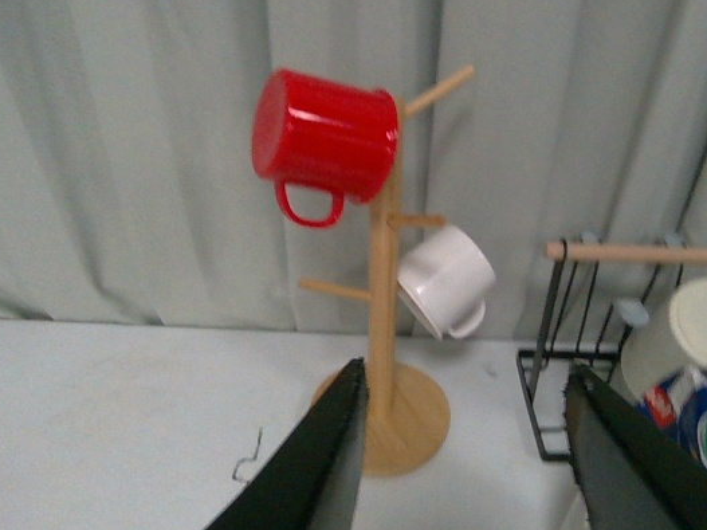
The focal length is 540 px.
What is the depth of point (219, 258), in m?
0.510
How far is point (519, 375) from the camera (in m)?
0.546
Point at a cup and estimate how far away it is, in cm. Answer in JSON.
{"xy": [444, 277], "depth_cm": 41.2}
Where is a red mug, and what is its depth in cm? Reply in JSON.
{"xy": [325, 136], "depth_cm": 30.4}
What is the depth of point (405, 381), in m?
0.514
